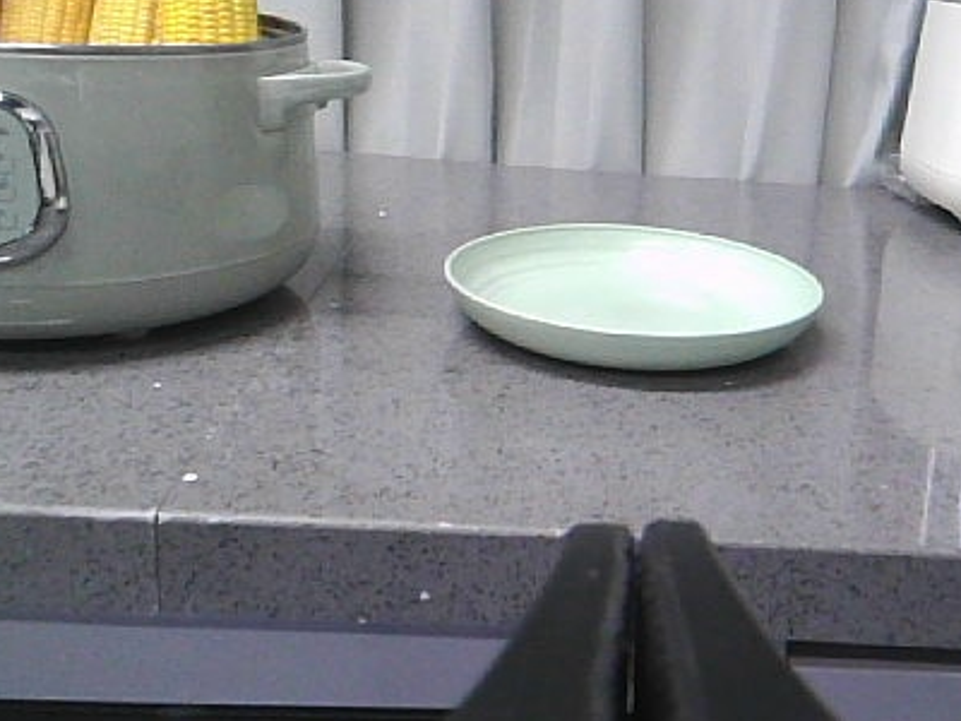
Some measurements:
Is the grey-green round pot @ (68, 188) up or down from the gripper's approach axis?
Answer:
down
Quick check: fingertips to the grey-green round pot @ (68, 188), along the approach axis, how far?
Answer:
378 millimetres
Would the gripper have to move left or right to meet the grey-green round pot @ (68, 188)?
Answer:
left
